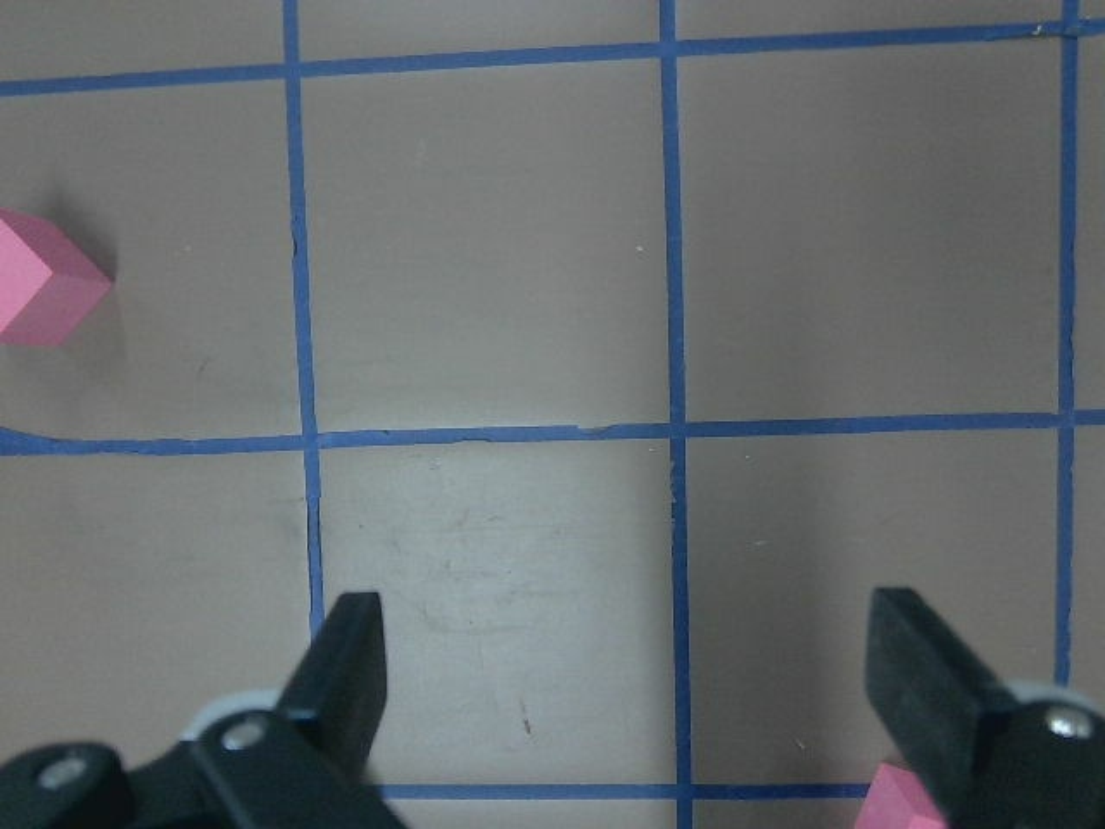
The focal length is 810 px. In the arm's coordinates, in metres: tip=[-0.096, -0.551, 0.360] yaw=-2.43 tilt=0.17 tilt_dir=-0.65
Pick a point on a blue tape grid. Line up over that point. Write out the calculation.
Blue tape grid: pixel (669, 47)
Where the gripper would land: (618, 452)
Gap right in the image: about 0.033 m
Gap up in the image: about 0.251 m
Image right, in the arm's axes = (cos(yaw), sin(yaw)) = (cos(-2.43), sin(-2.43)) = (-0.757, -0.653)
Image up, in the arm's axes = (-sin(yaw), cos(yaw)) = (0.653, -0.757)
Move = gap right * image right + gap up * image up = 0.033 * (-0.757, -0.653) + 0.251 * (0.653, -0.757) = (0.139, -0.212) m
New position = tip + move = (-0.096, -0.551) + (0.139, -0.212) = (0.043, -0.763) m
Length of the move = sqrt(0.139^2 + (-0.212)^2) = 0.254 m
Lined up to begin with (within 0.02 m)? 0.254 >= 0.02, so no
